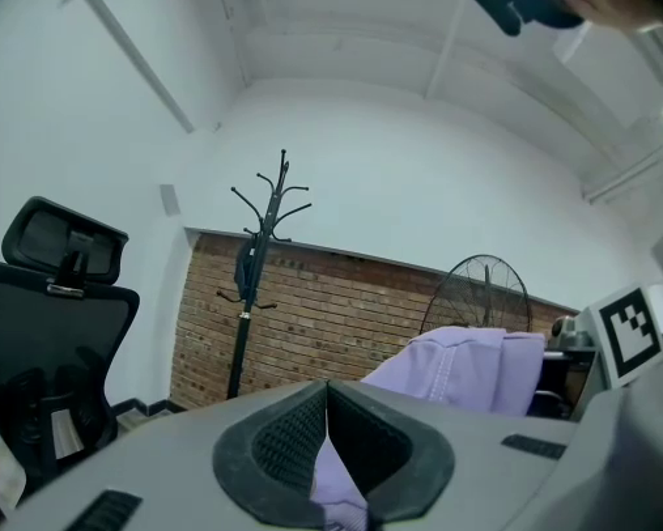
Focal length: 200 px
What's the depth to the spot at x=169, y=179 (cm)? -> 106 centimetres
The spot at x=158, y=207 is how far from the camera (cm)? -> 104 centimetres
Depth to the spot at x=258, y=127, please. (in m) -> 1.36 metres
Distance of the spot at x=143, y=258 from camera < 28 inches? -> nope
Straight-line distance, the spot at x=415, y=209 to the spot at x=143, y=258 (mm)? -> 1731 millimetres
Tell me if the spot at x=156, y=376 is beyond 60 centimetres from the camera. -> yep
